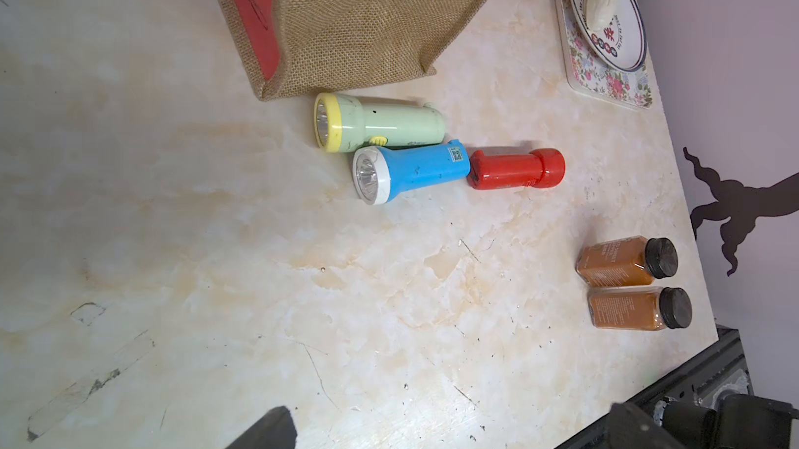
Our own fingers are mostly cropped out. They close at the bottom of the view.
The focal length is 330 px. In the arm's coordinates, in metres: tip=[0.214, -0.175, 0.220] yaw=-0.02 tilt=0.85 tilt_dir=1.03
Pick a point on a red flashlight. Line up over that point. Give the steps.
Red flashlight: pixel (537, 169)
Going straight down, the gripper lands at: (321, 364)
Offset right in the image ≈ 0.218 m
Offset up in the image ≈ 0.197 m
Image right, in the arm's axes = (cos(yaw), sin(yaw)) = (cos(-0.02), sin(-0.02)) = (1.000, -0.020)
Image up, in the arm's axes = (-sin(yaw), cos(yaw)) = (0.020, 1.000)
Move = offset right * image right + offset up * image up = 0.218 * (1.000, -0.020) + 0.197 * (0.020, 1.000) = (0.222, 0.193) m
Target = tip + move = (0.214, -0.175) + (0.222, 0.193) = (0.436, 0.018) m
Length of the move = sqrt(0.222^2 + 0.193^2) = 0.294 m
Already lined up (within 0.02 m)? 0.294 >= 0.02, so no
